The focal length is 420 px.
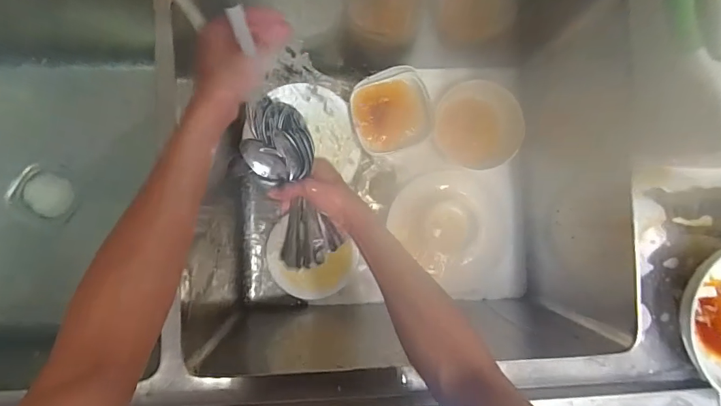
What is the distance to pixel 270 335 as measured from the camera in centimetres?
91.2

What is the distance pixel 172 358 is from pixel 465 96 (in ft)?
2.321

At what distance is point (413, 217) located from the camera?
3.018 ft

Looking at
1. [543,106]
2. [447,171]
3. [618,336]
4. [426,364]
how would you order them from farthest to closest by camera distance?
[447,171]
[543,106]
[618,336]
[426,364]

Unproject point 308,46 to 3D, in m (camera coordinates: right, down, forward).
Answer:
(-0.109, -0.332, 0.876)

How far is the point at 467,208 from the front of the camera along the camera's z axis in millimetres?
905

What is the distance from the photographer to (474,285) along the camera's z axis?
905 millimetres

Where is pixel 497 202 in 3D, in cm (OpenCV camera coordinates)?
(29.9, -0.2, 89.9)

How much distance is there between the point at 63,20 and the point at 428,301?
0.705 metres

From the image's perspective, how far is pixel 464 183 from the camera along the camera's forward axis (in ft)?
2.953

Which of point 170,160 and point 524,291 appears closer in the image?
point 170,160

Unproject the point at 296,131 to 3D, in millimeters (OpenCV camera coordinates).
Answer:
(-81, -92, 535)

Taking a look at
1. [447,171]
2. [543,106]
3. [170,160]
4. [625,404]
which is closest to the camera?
[170,160]

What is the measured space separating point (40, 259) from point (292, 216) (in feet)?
1.475

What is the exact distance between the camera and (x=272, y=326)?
0.911 metres

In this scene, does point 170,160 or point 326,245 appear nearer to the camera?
point 170,160

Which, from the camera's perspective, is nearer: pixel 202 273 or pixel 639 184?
pixel 639 184

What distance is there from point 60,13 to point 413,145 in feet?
2.166

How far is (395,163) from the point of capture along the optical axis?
2.994 ft

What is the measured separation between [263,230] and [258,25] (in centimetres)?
53.1

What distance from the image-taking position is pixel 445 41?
34.96 inches

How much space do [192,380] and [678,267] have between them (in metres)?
0.676

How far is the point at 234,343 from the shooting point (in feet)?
2.932
